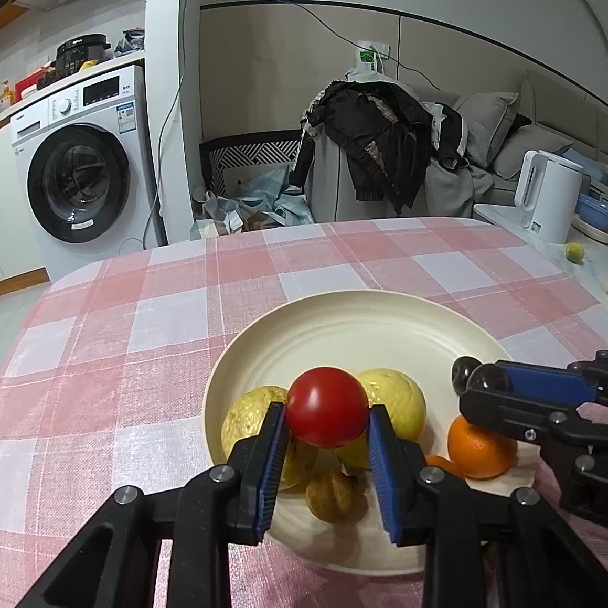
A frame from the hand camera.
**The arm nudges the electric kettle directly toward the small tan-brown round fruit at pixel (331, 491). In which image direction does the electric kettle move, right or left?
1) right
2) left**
2

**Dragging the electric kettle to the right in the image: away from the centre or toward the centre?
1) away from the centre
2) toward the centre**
1

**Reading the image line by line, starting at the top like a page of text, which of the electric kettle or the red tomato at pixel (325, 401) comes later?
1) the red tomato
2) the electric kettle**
1

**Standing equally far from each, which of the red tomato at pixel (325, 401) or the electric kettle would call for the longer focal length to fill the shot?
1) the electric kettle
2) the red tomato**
2

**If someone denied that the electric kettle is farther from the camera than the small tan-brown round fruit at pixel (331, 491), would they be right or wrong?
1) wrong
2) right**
1

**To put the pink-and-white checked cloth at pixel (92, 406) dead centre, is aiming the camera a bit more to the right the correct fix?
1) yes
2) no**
2

